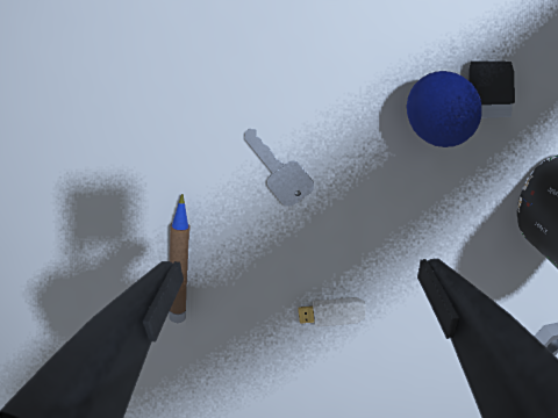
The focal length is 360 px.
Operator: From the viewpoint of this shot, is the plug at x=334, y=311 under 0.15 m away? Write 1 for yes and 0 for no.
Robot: 0
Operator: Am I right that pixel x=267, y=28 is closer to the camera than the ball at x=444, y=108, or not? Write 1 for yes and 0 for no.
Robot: 0
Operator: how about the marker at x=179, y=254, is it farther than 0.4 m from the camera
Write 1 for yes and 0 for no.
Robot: 0
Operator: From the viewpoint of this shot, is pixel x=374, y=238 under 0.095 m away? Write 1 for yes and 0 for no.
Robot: 0
